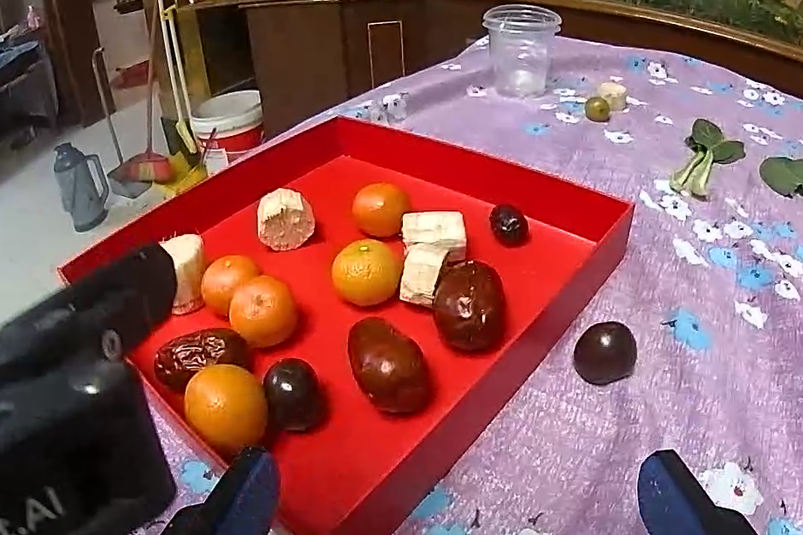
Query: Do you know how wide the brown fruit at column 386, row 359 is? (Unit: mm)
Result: 28 millimeters
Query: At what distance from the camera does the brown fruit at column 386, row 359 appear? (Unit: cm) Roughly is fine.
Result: 20 centimeters
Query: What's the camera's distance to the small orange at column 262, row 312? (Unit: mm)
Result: 223 millimeters
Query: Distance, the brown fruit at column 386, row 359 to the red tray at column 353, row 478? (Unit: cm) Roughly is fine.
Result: 5 centimeters
